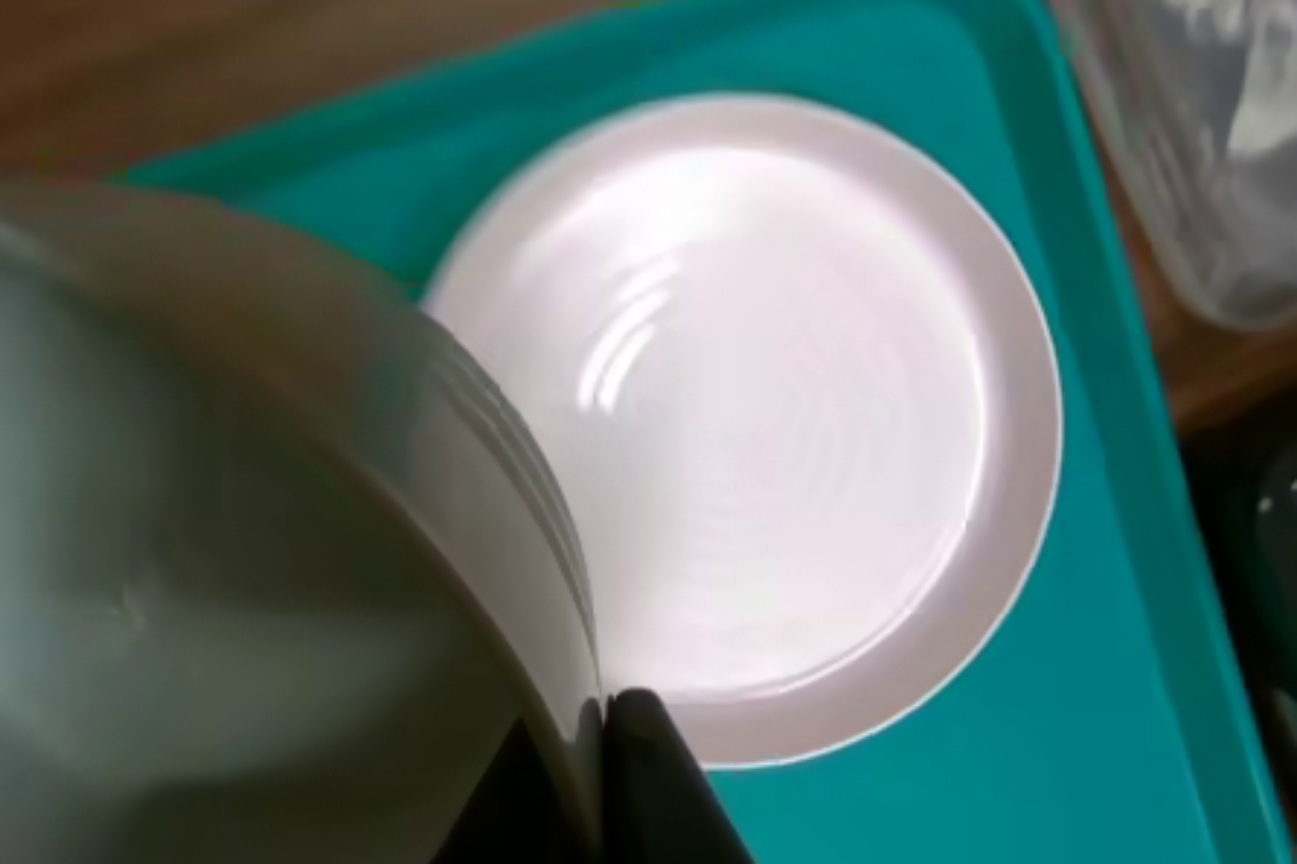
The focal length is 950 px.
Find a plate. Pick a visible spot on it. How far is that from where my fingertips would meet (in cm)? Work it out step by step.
Where the fingertips would meet: pixel (586, 730), depth: about 9.5 cm
Plate: pixel (731, 292), depth: about 27.1 cm
Forward = object depth - fingertip depth = 27.1 - 9.5 = 17.6 cm
Right of the fingertips: about 4.0 cm
Down from the fingertips: about -6.3 cm
Straight-line distance = sqrt(forward^2 + right^2 + down^2) = sqrt(17.6^2 + 4.0^2 + (-6.3)^2) = 19.1 cm
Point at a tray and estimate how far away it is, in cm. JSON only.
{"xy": [1062, 795], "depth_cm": 29.8}
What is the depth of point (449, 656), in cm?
12.7
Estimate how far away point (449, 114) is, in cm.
26.2
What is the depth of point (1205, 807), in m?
0.30
